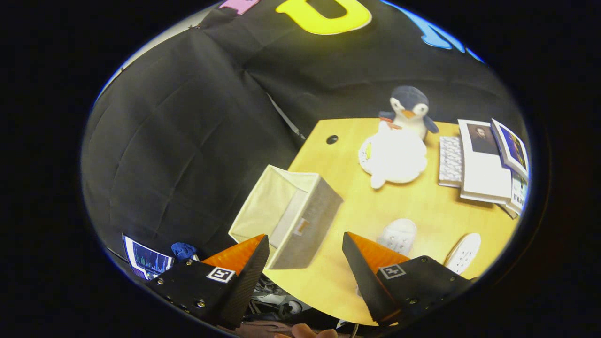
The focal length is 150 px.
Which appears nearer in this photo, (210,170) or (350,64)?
(350,64)

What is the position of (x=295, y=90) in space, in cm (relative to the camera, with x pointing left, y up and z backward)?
(5.7, 49.0, -67.0)

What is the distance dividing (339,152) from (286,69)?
503 mm

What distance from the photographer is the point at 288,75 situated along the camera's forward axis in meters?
0.58

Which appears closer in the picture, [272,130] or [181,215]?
[181,215]

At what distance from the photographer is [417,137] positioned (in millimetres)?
293

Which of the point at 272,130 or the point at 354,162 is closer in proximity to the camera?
the point at 354,162

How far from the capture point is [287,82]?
0.63 m

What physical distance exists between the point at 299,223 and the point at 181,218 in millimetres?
762

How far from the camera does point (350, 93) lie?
0.52 metres

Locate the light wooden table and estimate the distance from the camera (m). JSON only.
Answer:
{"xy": [422, 206], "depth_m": 0.292}

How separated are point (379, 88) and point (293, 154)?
2.502 feet

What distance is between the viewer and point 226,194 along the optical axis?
0.79 meters

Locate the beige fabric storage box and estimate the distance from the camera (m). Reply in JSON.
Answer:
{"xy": [286, 216], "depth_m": 0.493}

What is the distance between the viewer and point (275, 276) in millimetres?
375

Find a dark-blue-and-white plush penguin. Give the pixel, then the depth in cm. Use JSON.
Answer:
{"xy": [409, 109], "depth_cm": 28.1}

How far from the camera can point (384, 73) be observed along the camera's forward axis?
0.34 m

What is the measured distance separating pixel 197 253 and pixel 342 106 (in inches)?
50.16

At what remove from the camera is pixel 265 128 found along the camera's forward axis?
88.3cm

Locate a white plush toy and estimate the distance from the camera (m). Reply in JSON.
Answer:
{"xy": [393, 157], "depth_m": 0.322}

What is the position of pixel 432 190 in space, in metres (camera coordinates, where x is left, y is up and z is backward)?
(-0.324, -0.046, -0.296)
